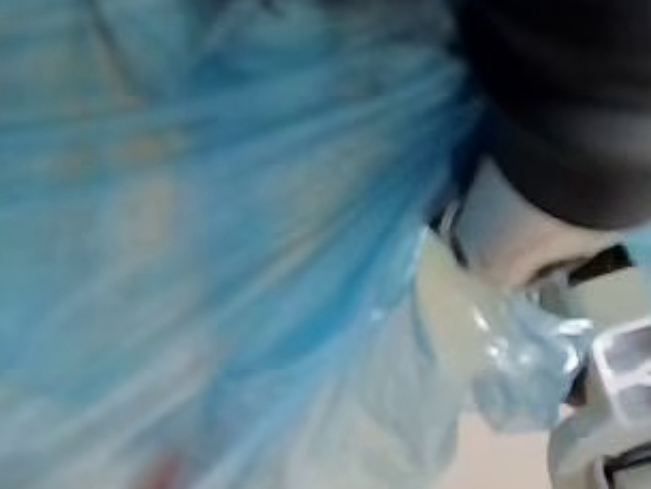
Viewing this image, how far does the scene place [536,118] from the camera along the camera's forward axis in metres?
0.061

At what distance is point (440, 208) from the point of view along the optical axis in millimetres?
90

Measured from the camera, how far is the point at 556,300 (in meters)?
0.102

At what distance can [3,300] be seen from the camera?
4.27 inches

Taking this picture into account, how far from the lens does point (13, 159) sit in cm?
9.5

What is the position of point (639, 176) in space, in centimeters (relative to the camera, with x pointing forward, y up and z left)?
(6.1, 0.7, -3.1)

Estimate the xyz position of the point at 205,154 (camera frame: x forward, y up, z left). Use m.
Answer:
(0.091, 0.013, 0.016)

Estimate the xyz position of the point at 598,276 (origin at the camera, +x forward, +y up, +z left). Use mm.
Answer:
(100, -5, -44)

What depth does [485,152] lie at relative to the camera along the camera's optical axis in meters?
0.076

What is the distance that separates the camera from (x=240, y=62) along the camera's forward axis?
0.082 meters

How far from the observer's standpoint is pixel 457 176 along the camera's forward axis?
0.281 ft

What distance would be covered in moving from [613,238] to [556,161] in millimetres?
18

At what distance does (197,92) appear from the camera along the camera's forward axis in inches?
3.37
